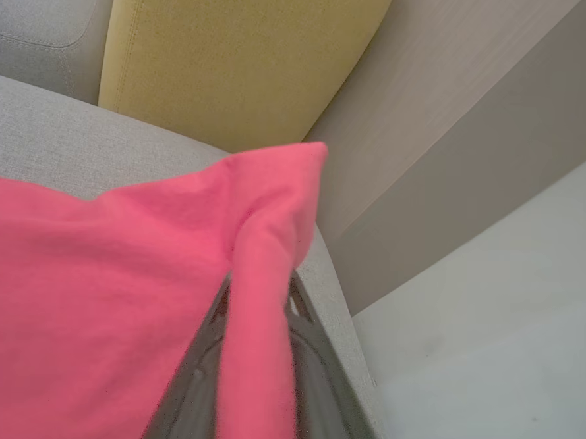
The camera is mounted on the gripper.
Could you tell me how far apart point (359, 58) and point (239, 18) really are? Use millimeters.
175

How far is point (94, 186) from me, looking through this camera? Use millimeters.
255

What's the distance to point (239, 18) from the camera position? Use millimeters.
378

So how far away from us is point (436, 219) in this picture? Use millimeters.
415

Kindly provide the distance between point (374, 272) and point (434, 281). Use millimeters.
74

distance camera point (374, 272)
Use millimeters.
457

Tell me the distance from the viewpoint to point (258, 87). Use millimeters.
442

